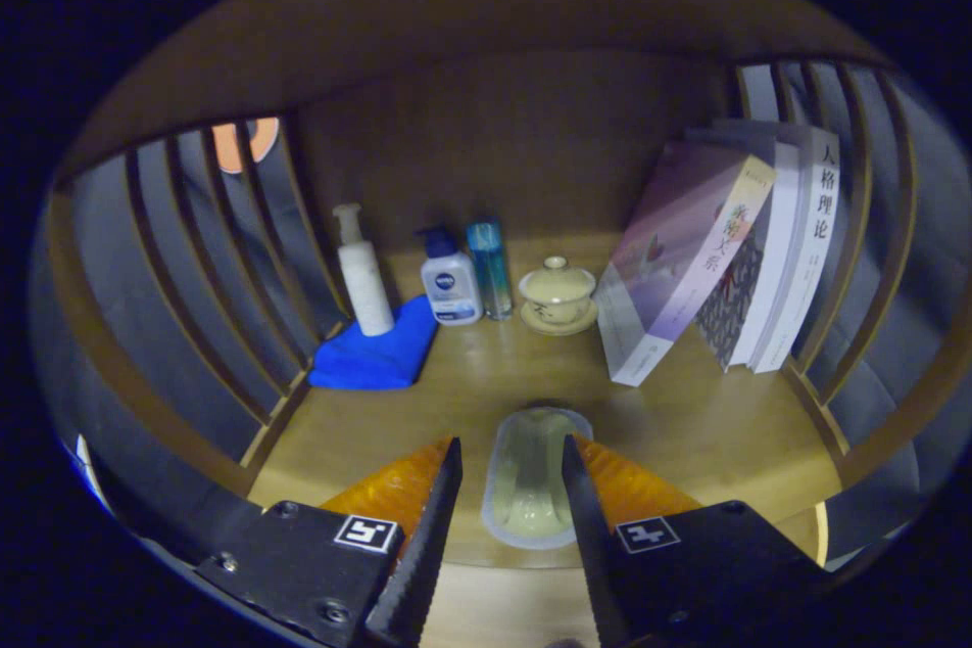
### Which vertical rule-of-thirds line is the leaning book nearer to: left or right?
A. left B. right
B

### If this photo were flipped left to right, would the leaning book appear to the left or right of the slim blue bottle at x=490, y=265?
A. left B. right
A

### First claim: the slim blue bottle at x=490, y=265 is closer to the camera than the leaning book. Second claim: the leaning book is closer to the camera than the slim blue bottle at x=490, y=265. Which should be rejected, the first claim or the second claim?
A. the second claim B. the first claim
B

